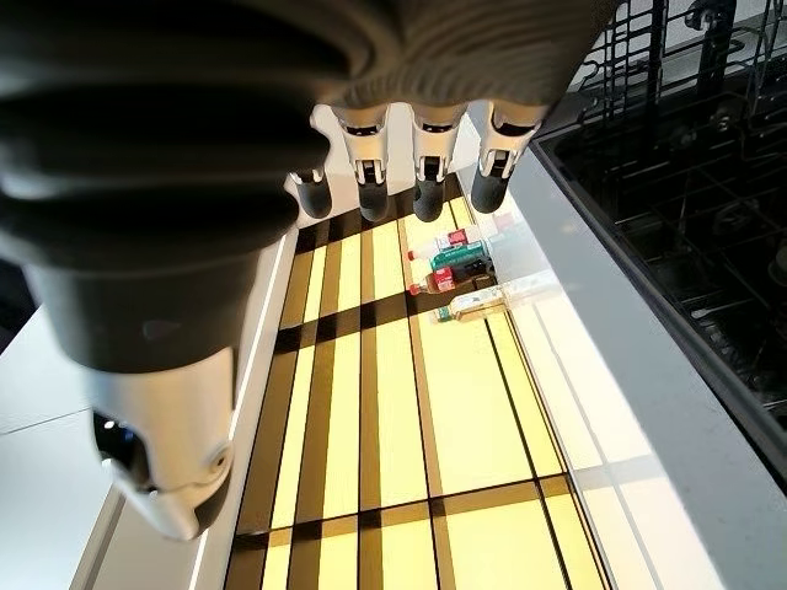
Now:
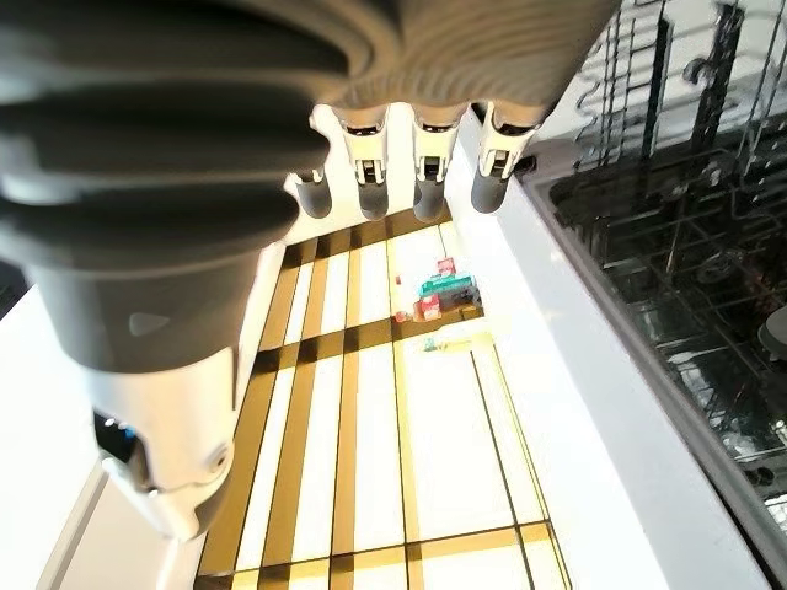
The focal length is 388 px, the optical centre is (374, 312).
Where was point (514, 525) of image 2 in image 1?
[533, 478]
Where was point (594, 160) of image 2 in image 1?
[599, 112]
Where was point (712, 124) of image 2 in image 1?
[718, 68]
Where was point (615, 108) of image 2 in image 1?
[617, 57]
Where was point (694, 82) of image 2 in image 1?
[697, 25]
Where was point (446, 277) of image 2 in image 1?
[459, 248]
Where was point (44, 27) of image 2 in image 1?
on the gripper
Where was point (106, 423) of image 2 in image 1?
on the gripper
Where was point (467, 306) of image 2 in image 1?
[481, 276]
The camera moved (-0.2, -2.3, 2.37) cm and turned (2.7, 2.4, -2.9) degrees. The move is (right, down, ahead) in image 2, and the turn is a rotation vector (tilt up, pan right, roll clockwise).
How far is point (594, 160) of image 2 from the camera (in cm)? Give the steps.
In image 1: (599, 112)
Lens distortion: small
With the camera's turn undone = (599, 112) rotated by (-2.7, -2.4, 2.9) degrees = (582, 149)
Shift in x = 582 - 594 = -12 px
Pixels from centre = 582 - 374 = 208 px
Depth = (focal length * move right - pixels from centre * move ahead) / shift = (388 * (-0.2) - 208 * 2.37) / (-12) = (-77.6 - 492.96) / (-12) = -570.56 / (-12) = 47.5 cm
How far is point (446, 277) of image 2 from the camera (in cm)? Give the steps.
In image 1: (459, 248)
Lens distortion: small
With the camera's turn undone = (459, 248) rotated by (-2.7, -2.4, 2.9) degrees = (444, 271)
Shift in y = 271 - 277 = -6 px, too small to triangulate
Depth by eye ~ 104.0 cm
